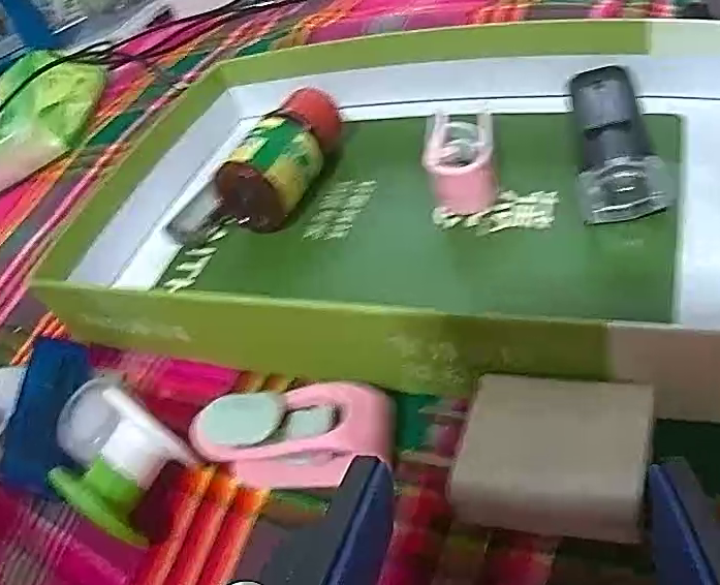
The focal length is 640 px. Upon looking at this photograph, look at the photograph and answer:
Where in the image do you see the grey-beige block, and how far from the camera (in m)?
(555, 462), 0.119 m

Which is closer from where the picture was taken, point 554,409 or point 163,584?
point 554,409

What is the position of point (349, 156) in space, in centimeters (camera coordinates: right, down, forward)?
(-0.5, -5.5, 25.5)

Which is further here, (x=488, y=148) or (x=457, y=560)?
(x=488, y=148)

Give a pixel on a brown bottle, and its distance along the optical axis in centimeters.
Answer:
(275, 156), 22.3 centimeters

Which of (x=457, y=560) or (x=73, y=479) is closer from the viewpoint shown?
(x=457, y=560)

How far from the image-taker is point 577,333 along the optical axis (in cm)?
12.3

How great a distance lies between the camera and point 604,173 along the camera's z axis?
17.3cm

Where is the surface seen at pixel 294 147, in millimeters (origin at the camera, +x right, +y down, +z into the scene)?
(-25, -53, 229)

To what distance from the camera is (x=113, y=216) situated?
0.252m

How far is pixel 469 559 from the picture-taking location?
131mm

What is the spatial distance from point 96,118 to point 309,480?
1.194ft

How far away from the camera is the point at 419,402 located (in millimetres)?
164

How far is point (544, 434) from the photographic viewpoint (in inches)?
4.89

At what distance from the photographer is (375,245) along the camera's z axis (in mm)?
212

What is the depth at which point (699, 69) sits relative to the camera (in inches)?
7.98

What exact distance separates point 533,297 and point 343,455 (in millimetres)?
70

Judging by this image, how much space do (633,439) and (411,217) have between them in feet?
0.395

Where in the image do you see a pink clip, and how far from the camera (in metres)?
[461, 156], 0.208 metres

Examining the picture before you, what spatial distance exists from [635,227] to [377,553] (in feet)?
0.418

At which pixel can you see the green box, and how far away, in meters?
(331, 332), 0.157 meters
